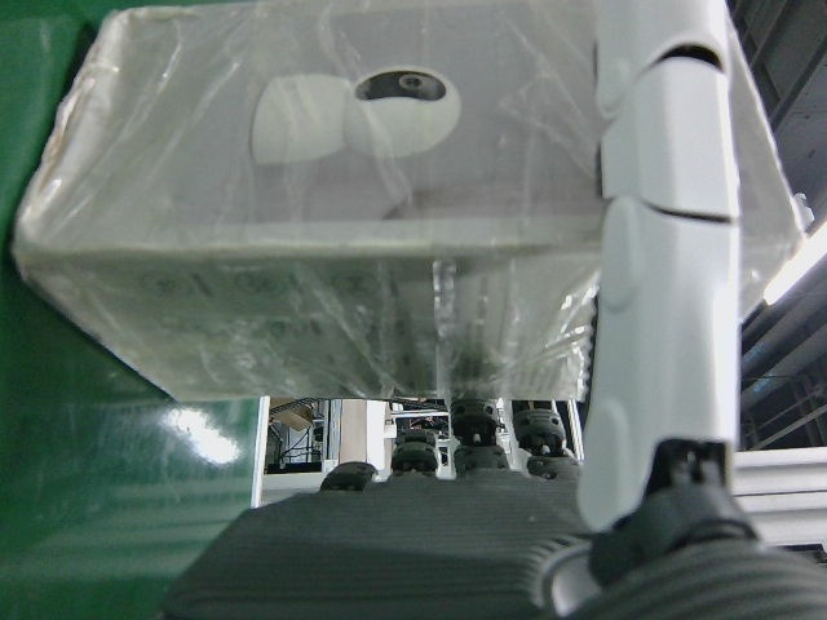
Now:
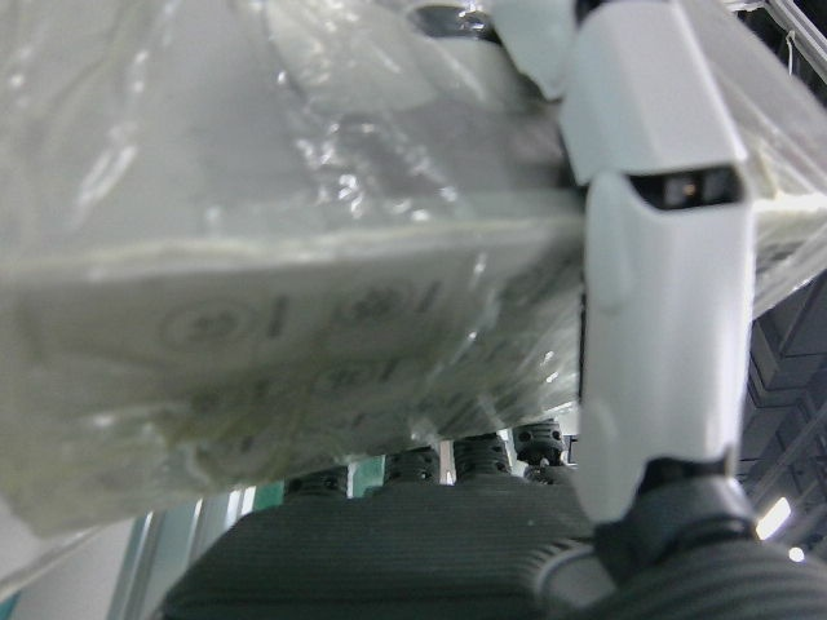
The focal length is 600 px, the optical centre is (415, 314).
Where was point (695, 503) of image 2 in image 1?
on the gripper
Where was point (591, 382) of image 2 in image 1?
moved
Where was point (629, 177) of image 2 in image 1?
moved
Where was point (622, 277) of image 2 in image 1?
moved
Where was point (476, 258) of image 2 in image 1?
moved
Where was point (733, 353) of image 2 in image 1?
moved
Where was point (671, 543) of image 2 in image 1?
on the gripper
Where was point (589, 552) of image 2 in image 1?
on the gripper
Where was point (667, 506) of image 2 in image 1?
on the gripper
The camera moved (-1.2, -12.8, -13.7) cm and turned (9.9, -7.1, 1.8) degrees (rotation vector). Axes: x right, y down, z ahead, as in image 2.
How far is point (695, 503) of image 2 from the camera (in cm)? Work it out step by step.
In image 1: it moves with the camera, so can't triangulate
Depth by eye ≈ 6.8 cm
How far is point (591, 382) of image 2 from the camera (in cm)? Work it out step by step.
In image 1: it moved, so can't triangulate
Depth by eye ≈ 7.6 cm
